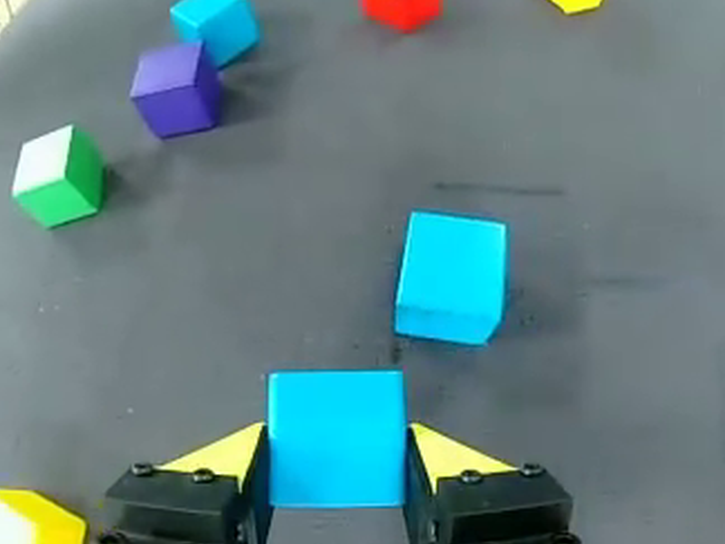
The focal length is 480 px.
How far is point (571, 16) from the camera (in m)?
0.22
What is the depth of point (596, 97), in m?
0.19
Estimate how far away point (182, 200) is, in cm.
18.5
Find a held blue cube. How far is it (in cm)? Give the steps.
Position in the image: (334, 435)
Opposite edges: (269, 440), (406, 437)
Size in pixels = √((406 - 269)² + (440 - 437)²) = 137 px
True size ≈ 2.9 cm
Distance = focal length · true size / size in pixels = 480 · 2.9 / 137 = 10.2 cm
